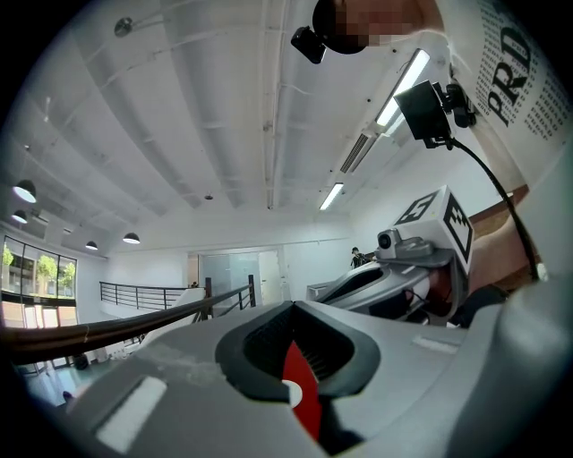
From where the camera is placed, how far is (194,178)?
2.94m

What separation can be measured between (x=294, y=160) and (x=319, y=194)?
1756 mm

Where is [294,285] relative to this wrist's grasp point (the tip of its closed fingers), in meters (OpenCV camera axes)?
(0.188, 1.772, 4.239)

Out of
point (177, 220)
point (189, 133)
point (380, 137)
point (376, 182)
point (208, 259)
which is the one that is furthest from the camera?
point (208, 259)

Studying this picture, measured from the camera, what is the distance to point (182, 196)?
329.2 cm

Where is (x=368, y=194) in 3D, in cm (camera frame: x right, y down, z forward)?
(254.0, -120.1, 378.6)

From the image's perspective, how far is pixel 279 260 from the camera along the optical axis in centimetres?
458.8

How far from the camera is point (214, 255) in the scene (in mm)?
5188

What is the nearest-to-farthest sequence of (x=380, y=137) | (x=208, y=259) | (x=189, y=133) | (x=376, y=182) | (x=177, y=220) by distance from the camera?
(x=380, y=137)
(x=189, y=133)
(x=376, y=182)
(x=177, y=220)
(x=208, y=259)

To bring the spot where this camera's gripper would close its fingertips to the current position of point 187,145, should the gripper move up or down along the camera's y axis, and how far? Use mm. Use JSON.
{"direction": "up", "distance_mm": 1840}

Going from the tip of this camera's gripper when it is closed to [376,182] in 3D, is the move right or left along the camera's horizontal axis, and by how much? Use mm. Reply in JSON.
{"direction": "right", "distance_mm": 2433}

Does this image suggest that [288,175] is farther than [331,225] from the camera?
No

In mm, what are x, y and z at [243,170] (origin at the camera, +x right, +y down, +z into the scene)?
(-1110, -1523, 3010)

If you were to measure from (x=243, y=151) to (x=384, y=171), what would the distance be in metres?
3.38

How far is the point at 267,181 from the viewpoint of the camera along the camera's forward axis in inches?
133.72

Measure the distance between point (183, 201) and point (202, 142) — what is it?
8.817ft

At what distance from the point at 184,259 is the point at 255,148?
4170 millimetres

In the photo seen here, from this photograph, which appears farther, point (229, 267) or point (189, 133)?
point (229, 267)

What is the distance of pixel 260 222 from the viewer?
4.57 meters

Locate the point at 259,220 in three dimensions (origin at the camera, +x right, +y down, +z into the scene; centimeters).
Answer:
(-101.7, -41.1, 457.8)

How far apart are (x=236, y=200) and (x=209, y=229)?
4.593ft

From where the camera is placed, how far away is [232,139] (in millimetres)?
2194

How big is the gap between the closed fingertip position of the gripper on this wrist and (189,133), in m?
3.21

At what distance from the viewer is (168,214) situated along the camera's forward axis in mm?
3996

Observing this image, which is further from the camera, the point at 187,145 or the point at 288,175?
the point at 288,175

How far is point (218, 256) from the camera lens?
17.131 feet

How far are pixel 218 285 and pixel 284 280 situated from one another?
2.85m
